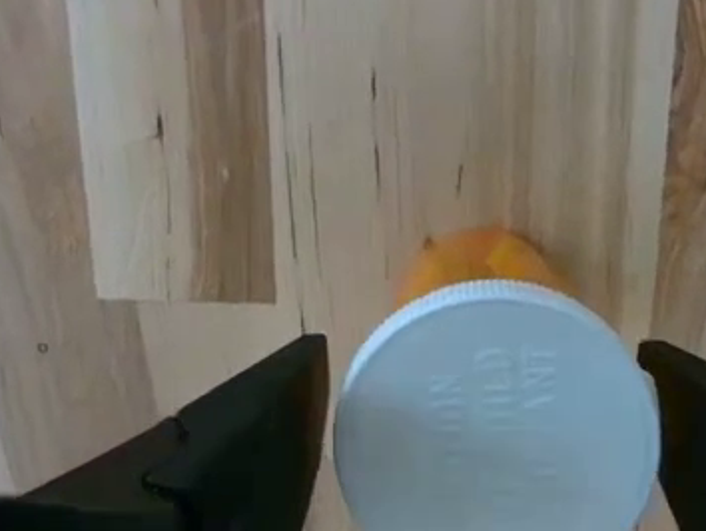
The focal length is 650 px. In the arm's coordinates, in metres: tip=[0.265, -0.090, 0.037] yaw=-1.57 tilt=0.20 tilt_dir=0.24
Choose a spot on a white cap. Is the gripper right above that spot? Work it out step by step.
White cap: pixel (497, 414)
Spot straight below the gripper: (492, 373)
Gap right in the picture ~ 0.000 m
Gap up in the picture ~ 0.002 m
Picture right, in the arm's axes = (cos(yaw), sin(yaw)) = (cos(-1.57), sin(-1.57)) = (0.001, -1.000)
Picture up, in the arm's axes = (-sin(yaw), cos(yaw)) = (1.000, 0.001)
Move = gap right * picture right + gap up * picture up = 0.000 * (0.001, -1.000) + 0.002 * (1.000, 0.001) = (0.002, 0.000) m
Goal = tip + move = (0.265, -0.090) + (0.002, 0.000) = (0.267, -0.090) m
Length of the move = sqrt(0.002**2 + 0.000**2) = 0.002 m
Lined up (within 0.02 m)? 0.002 < 0.02, so yes
